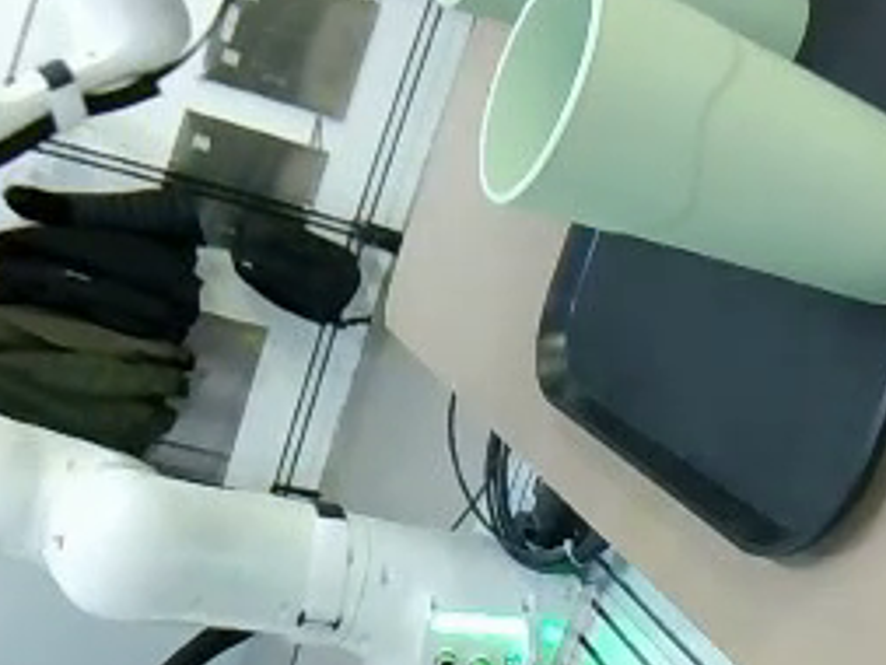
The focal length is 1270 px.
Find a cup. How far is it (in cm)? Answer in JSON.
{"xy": [639, 120], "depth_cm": 37.4}
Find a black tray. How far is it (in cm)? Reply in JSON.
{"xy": [747, 390], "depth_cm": 54.7}
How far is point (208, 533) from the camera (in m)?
0.893
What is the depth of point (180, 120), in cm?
408.3
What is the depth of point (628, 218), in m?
0.405
